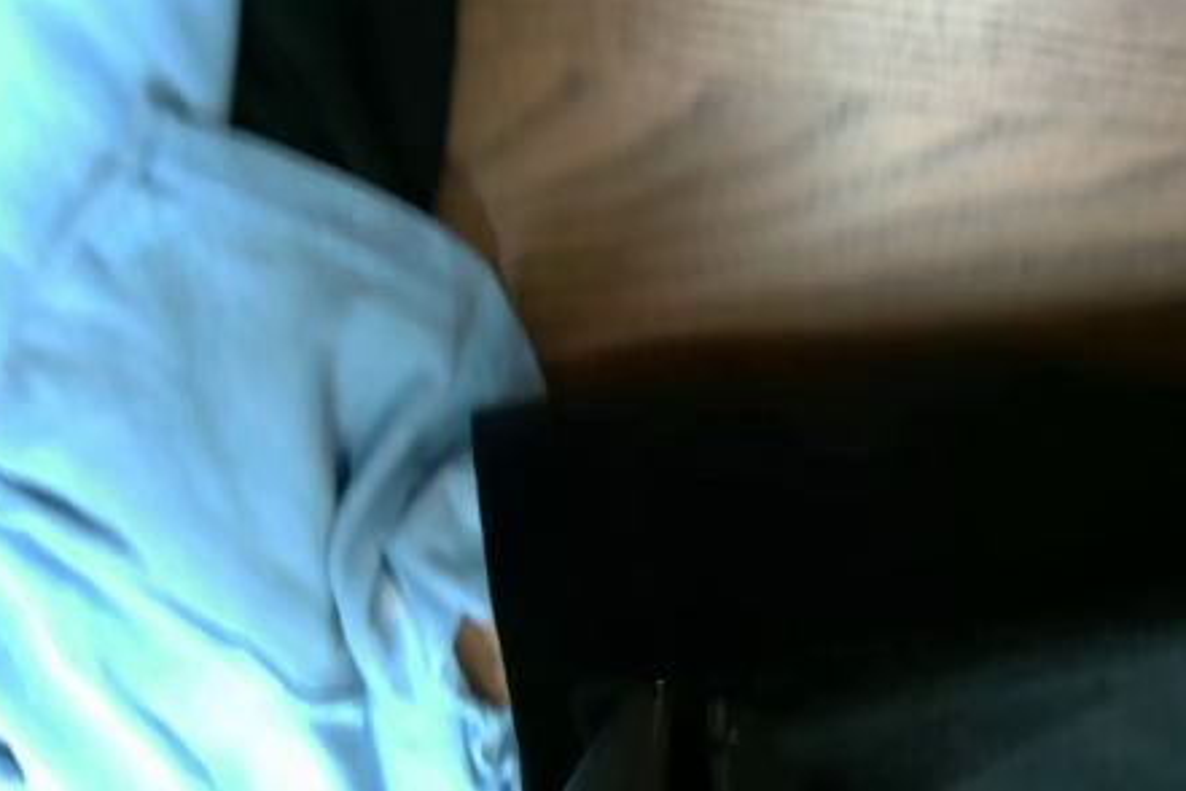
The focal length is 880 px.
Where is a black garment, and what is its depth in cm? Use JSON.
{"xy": [348, 49], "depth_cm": 17.5}
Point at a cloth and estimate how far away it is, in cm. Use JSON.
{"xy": [173, 345], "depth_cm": 18.1}
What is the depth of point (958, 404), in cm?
22.0
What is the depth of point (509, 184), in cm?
20.1
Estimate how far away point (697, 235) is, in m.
0.206
